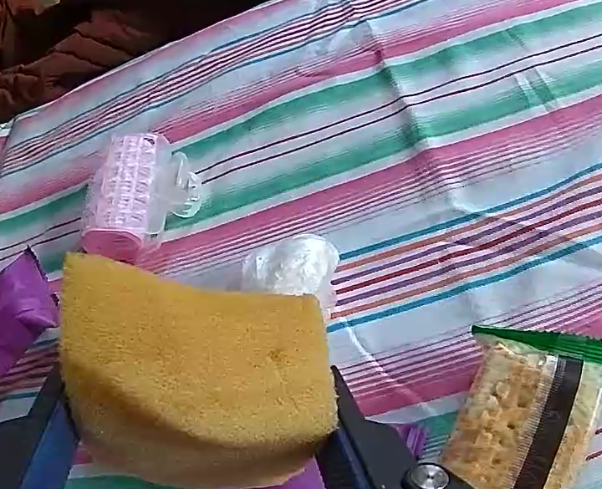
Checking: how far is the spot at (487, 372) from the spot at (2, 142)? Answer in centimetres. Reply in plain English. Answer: Measured in 3D, the distance from the spot at (487, 372) to the spot at (2, 142) is 41.7 centimetres.
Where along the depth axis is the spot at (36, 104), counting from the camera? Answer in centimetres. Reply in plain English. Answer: The z-distance from the camera to the spot at (36, 104) is 44.5 centimetres.
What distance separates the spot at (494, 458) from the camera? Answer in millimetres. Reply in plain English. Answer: The spot at (494, 458) is at a depth of 149 millimetres.
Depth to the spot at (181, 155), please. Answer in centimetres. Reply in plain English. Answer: Along the camera's viewing axis, the spot at (181, 155) is 27.7 centimetres out.
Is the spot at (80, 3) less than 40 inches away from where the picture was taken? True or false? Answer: true
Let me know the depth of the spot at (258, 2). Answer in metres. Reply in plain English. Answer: The range from the camera to the spot at (258, 2) is 0.378 metres.
